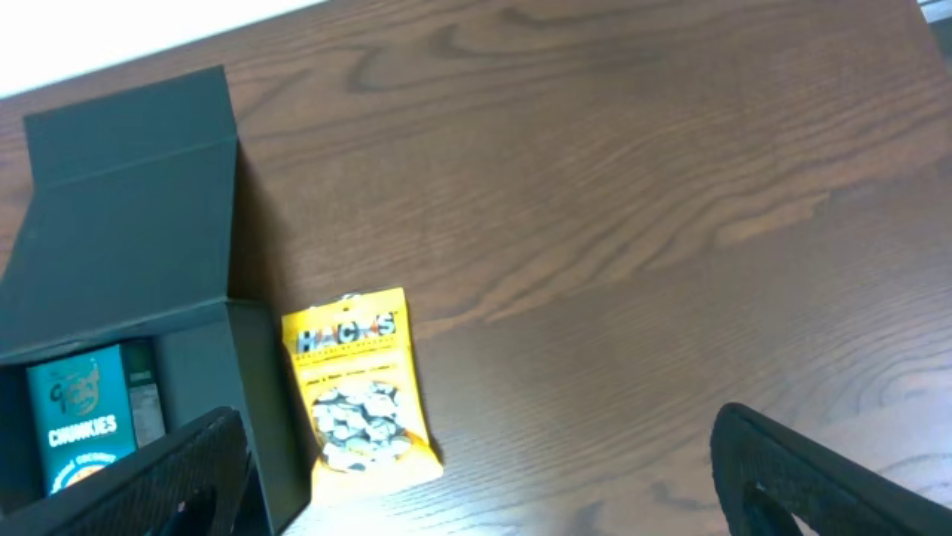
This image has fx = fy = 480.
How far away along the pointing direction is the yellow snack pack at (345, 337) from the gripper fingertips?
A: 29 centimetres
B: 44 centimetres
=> A
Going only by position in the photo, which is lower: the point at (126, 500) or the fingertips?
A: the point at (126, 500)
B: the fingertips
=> A
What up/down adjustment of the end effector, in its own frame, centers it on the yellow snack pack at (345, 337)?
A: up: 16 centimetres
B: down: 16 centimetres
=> B
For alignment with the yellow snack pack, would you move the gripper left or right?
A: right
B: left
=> B
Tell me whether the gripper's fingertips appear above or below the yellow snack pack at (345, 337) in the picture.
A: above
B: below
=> B
